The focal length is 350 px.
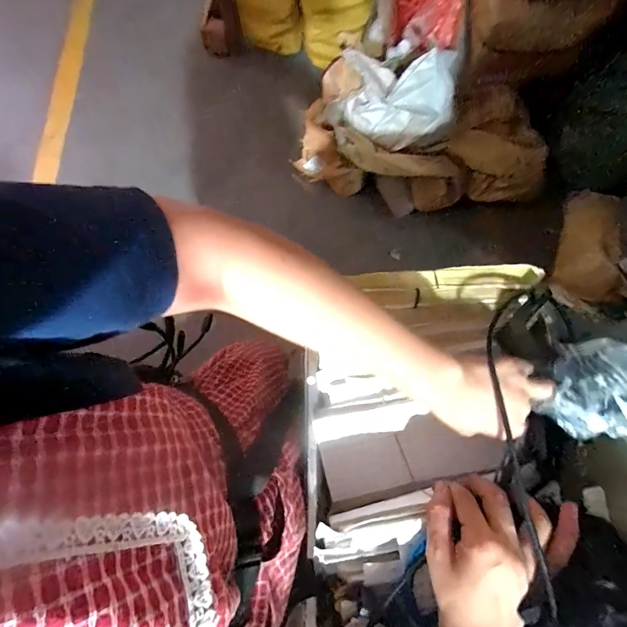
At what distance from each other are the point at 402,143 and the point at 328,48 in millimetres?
593

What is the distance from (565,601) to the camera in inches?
10.60

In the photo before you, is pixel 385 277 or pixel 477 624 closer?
pixel 477 624

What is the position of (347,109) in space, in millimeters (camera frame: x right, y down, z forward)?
(119, -709, 1202)

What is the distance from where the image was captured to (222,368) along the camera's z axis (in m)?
0.446

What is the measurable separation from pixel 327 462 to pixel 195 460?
0.239m

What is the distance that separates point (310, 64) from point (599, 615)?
5.769 ft

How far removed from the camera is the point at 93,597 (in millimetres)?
138

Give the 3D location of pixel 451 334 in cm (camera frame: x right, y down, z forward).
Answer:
(16.9, 2.6, 42.3)

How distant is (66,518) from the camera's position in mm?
144

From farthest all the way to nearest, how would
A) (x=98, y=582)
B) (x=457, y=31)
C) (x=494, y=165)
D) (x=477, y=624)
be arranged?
(x=494, y=165) > (x=457, y=31) > (x=477, y=624) > (x=98, y=582)

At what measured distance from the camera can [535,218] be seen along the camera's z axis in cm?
131.8

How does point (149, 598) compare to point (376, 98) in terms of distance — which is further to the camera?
point (376, 98)

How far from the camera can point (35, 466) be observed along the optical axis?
0.469 feet

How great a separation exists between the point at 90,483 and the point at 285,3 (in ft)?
5.506

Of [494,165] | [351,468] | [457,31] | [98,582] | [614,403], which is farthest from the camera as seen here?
[494,165]

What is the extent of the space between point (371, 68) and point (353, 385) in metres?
1.145

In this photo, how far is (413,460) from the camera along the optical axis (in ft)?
1.353

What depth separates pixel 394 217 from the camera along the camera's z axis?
1453 mm

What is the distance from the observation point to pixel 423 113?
103.9 cm

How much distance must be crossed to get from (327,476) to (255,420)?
0.384ft

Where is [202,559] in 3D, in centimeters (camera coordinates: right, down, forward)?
(-6.1, 13.5, 19.0)

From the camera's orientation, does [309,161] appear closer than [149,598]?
No
